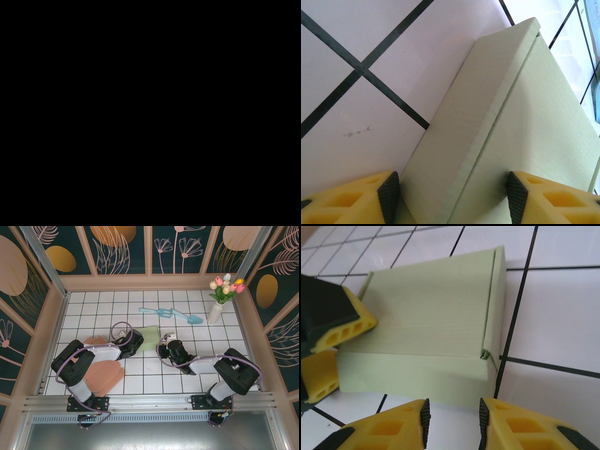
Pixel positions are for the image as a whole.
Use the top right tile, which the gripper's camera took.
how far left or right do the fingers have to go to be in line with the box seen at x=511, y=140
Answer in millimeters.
right by 30
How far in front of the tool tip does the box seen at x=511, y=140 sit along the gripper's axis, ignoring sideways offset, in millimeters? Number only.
8
